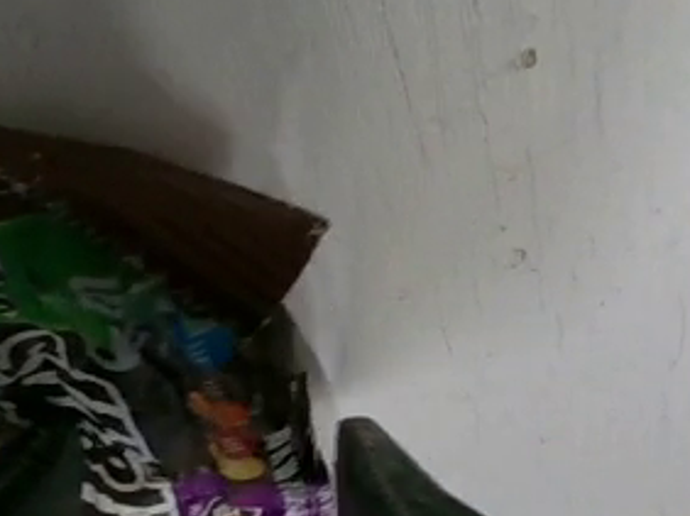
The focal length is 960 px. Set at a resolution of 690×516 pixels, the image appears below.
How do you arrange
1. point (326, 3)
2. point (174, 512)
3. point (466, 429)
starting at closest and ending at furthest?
point (326, 3) → point (174, 512) → point (466, 429)

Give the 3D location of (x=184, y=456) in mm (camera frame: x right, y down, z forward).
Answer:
(-21, 27, 126)

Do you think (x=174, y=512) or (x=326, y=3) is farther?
(x=174, y=512)

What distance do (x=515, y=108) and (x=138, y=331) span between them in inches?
2.00

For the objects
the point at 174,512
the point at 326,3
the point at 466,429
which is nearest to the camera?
the point at 326,3

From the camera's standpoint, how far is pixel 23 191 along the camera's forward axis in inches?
3.87

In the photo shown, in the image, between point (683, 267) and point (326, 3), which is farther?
point (683, 267)

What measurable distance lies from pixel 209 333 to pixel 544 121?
4.7cm

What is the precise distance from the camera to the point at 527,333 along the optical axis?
5.99 inches

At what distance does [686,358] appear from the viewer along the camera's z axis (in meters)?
0.165

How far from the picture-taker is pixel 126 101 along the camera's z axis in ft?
0.343

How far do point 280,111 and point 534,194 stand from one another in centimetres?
3.7

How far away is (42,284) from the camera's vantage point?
0.341ft

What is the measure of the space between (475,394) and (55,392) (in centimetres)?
7.5

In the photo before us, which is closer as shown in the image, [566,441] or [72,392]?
[72,392]

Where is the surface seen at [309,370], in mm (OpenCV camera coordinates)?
(-6, 18, 151)

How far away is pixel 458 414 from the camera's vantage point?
0.553 feet

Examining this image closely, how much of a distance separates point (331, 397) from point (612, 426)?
0.056m

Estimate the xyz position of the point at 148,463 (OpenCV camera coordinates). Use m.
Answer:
(-0.027, 0.028, 0.127)

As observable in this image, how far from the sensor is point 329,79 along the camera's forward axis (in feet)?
0.351

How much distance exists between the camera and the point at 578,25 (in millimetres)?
107

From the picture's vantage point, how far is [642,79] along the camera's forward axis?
0.377 feet
